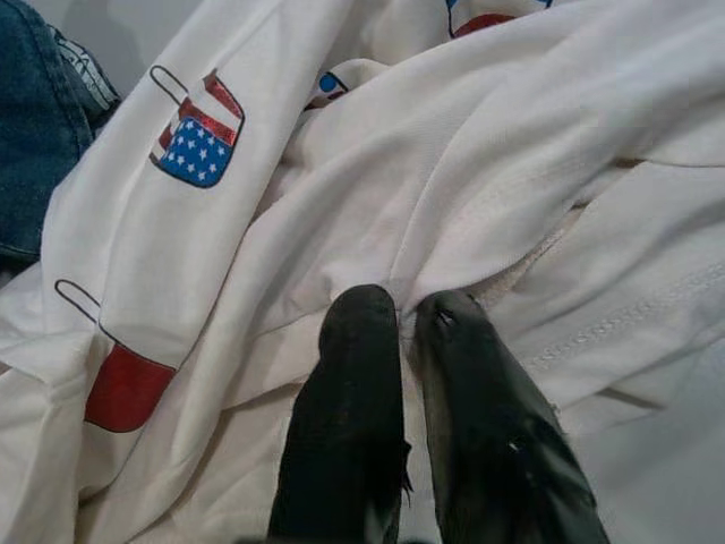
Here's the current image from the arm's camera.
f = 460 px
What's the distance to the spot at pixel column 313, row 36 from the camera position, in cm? From the viewpoint of this photo, the spot at pixel column 313, row 36 is 11 cm away.
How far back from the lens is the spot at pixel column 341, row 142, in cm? Measured from the camera, the spot at pixel column 341, row 142 is 12 cm away.
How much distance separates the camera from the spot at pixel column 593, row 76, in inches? From the viewpoint of this photo, the spot at pixel column 593, row 76 is 4 in away.
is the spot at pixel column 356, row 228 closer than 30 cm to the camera Yes.
